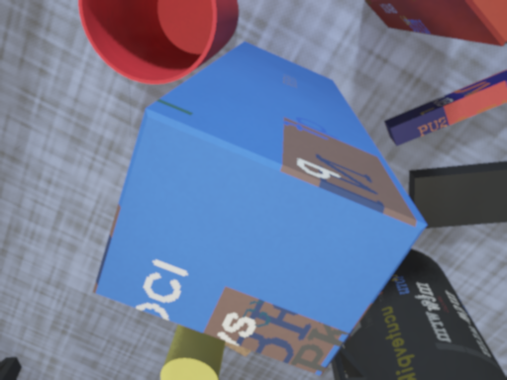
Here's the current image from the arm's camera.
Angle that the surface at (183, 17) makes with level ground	0°
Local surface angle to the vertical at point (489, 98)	90°
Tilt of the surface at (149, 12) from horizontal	87°
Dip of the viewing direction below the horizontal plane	65°
